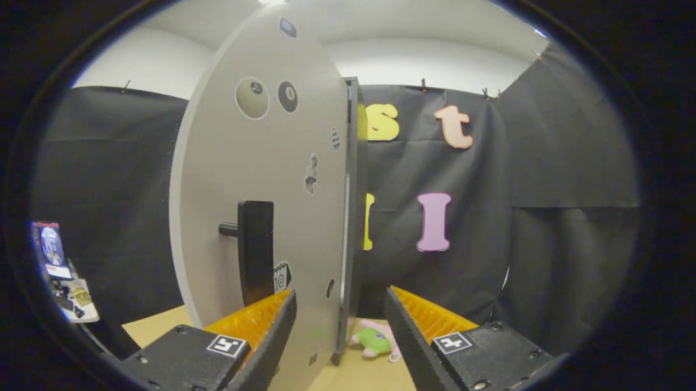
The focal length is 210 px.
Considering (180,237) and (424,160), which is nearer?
(180,237)

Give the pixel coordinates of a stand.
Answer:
[87, 305]

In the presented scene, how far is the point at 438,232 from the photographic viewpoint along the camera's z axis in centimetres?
85.0

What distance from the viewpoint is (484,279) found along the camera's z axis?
727 mm

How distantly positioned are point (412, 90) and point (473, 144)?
18.07 inches

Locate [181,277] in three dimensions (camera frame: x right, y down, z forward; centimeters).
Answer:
(-11.1, 6.1, 9.1)

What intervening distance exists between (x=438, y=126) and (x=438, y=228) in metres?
0.555

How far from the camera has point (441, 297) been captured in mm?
805

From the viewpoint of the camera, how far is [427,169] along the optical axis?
0.889 meters

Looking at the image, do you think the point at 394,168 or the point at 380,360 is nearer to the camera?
the point at 380,360

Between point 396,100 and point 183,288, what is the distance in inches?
44.86

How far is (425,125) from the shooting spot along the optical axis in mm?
900

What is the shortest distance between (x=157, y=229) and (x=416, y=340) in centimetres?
126.5

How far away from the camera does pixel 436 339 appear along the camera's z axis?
0.068m

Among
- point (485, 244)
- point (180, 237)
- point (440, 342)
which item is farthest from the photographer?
point (485, 244)

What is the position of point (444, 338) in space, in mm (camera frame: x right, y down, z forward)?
(50, 77, 67)

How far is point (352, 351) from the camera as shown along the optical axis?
530mm

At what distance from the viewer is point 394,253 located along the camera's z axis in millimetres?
900

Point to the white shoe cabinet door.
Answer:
(256, 170)
